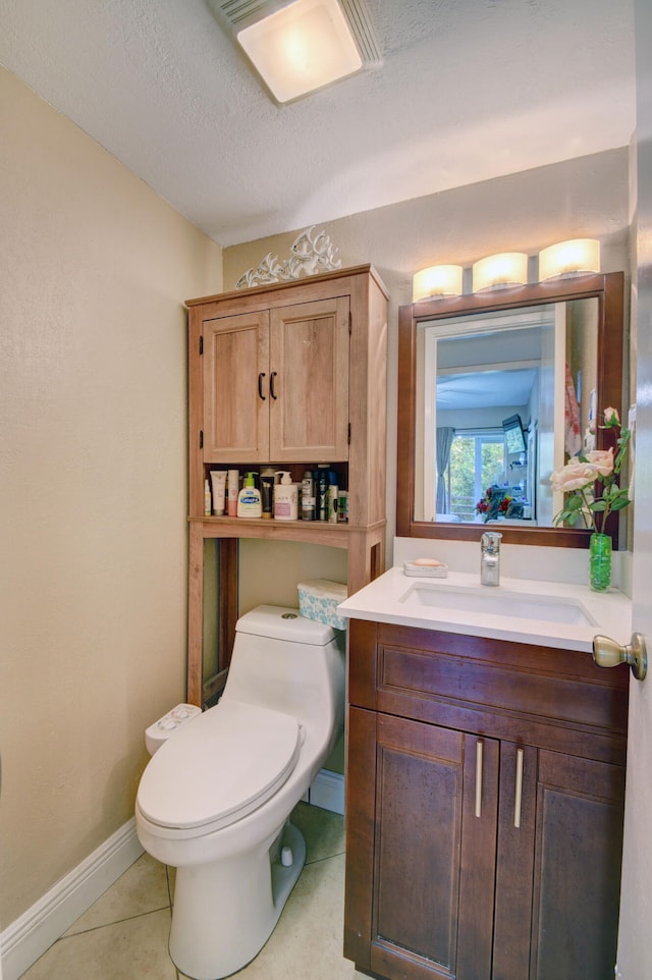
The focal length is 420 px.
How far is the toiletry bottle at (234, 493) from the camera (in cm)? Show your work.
Edge pixels: (233, 469), (232, 517)
Physical span ~ 19.1 cm
Apparent span = sqrt((233 - 232)**2 + (517 - 469)**2) = 48 px
Depth = focal length * physical span / apparent span = 420 * 19.1 / 48 = 167.1 cm
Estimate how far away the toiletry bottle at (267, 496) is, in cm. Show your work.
Edge pixels: (267, 467), (267, 519)
Physical span ~ 20.6 cm
Apparent span = 519 - 467 = 52 px
Depth = focal length * physical span / apparent span = 420 * 20.6 / 52 = 166.4 cm
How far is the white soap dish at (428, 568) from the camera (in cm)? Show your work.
Edge pixels: (403, 567), (447, 569)
Physical span ~ 15.1 cm
Apparent span = sqrt((447 - 403)**2 + (569 - 567)**2) = 44 px
Depth = focal length * physical span / apparent span = 420 * 15.1 / 44 = 144.1 cm
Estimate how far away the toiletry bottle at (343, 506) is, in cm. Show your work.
Edge pixels: (343, 490), (343, 523)
Physical span ~ 12.2 cm
Apparent span = 523 - 490 = 33 px
Depth = focal length * physical span / apparent span = 420 * 12.2 / 33 = 155.3 cm
